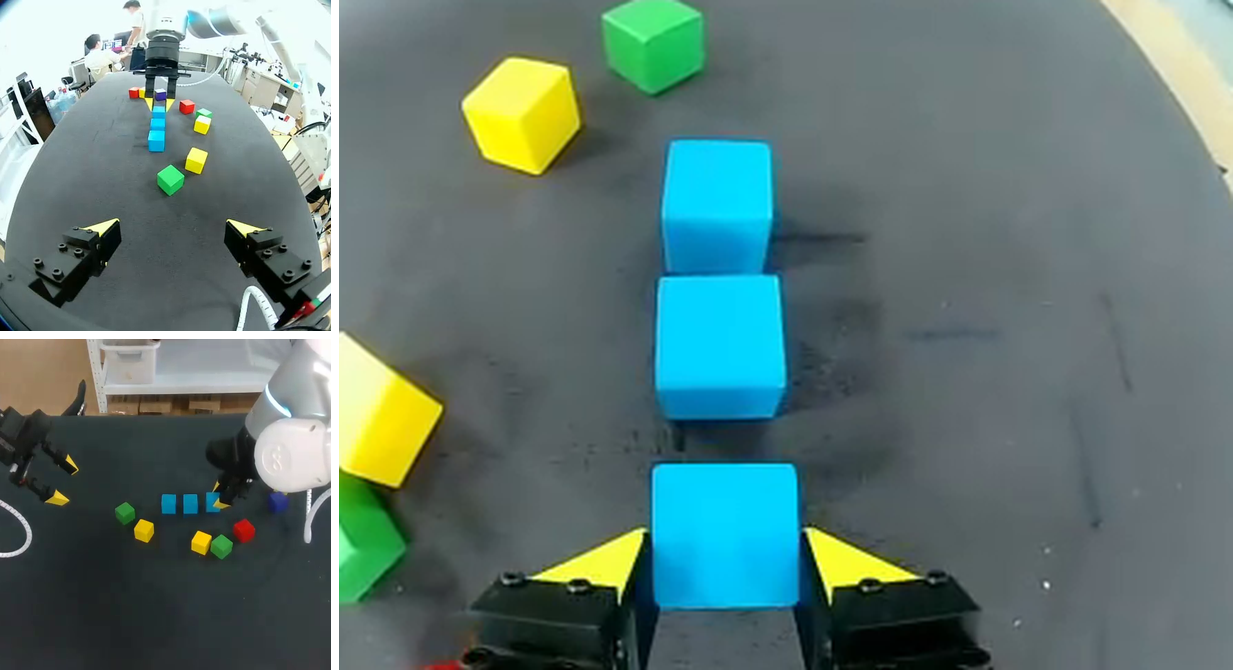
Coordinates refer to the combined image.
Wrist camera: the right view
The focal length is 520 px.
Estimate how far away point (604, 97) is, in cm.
19.1
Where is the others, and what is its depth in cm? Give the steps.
Pixel: (717, 207)
Edges: (660, 208), (773, 208)
Span in pixels = 773 - 660 = 113 px
Real span ~ 3.0 cm
Depth = focal length * real span / span in pixels = 520 * 3.0 / 113 = 13.8 cm
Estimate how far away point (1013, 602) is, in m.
0.12
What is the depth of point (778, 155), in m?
0.18
